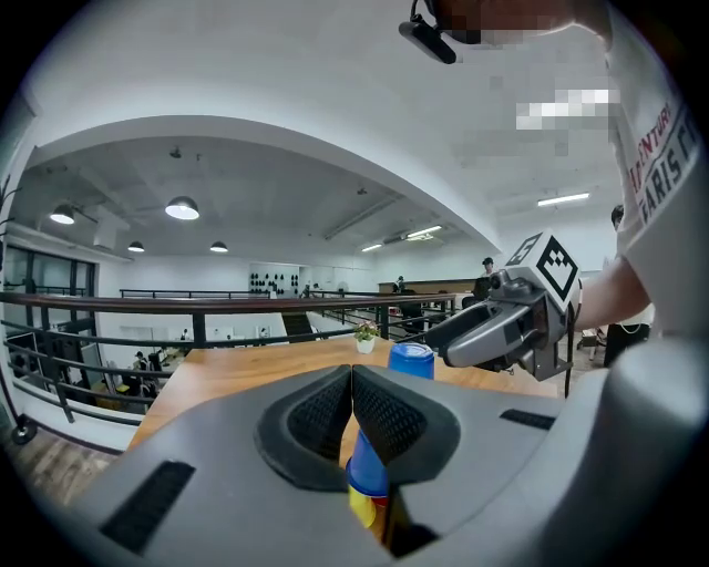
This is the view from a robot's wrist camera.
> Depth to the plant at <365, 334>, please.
The camera sees the plant at <365, 334> at a depth of 0.72 m.
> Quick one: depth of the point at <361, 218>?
Relative to the camera, the point at <361, 218> sits at a depth of 4.63 m.
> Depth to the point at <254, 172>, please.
The range from the camera to the point at <254, 172> is 2.72 m.
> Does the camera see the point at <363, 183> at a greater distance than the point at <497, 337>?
Yes
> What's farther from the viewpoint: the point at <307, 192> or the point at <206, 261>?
Of the point at <307, 192> and the point at <206, 261>, the camera is farther from the point at <206, 261>.
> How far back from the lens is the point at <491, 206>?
From the viewpoint of this photo, the point at <491, 206> is 3.45 m away.
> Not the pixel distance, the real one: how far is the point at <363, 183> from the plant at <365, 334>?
Measured point to point, the point at <363, 183> and the plant at <365, 334> are 3.51 m apart.
